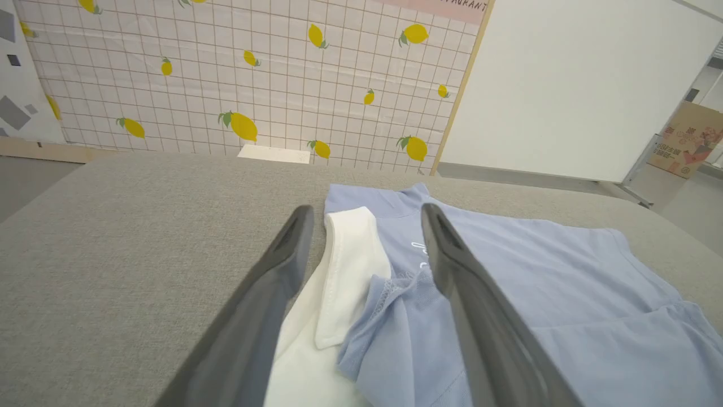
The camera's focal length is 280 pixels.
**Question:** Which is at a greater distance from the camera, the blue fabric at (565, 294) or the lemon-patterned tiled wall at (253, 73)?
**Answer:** lemon-patterned tiled wall

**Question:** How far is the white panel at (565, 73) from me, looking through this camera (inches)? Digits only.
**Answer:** 42.1

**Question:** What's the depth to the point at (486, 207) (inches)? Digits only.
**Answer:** 16.4

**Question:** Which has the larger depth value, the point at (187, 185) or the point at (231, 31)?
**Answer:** point at (231, 31)

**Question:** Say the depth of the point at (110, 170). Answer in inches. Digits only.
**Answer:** 14.0

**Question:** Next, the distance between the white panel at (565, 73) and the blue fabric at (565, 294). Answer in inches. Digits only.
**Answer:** 45.0

